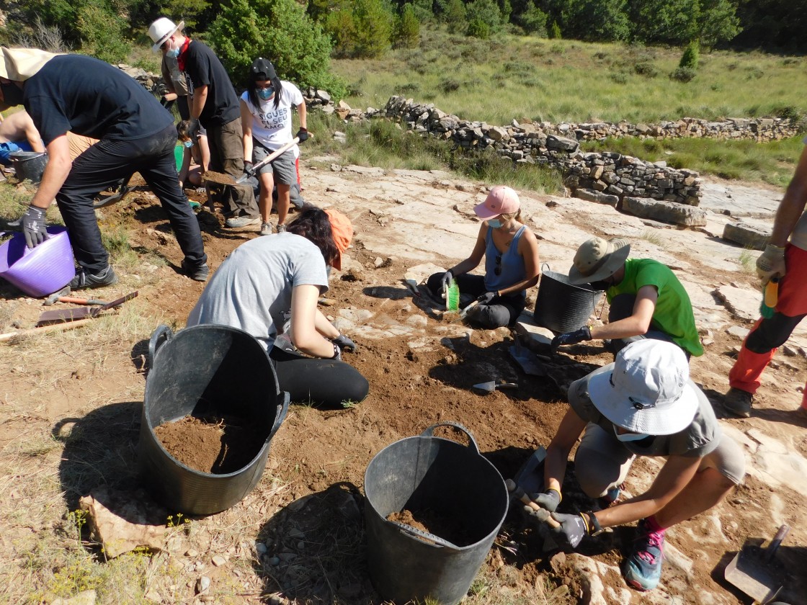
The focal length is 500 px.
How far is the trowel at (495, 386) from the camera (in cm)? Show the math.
Endpoints: (474, 389), (515, 382)
Actual span: about 26.0 cm
Span in the image = sqrt((515 - 474)^2 + (389 - 382)^2) = 42 px
Distance from the camera = focal length * actual span / span in the image = 500 * 26.0 / 42 = 309.5 cm
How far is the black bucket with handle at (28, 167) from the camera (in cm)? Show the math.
Endpoints: (9, 159), (47, 159)
Actual span: about 35.0 cm
Span in the image = 47 - 9 = 38 px
Distance from the camera = focal length * actual span / span in the image = 500 * 35.0 / 38 = 460.5 cm
